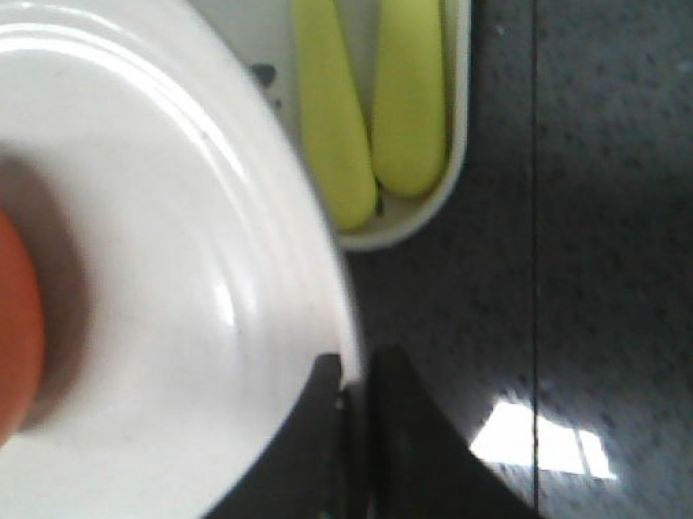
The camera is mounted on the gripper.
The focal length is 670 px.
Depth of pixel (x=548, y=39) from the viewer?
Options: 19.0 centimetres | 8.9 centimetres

19.0 centimetres

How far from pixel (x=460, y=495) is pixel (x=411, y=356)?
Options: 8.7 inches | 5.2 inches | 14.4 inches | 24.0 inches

5.2 inches

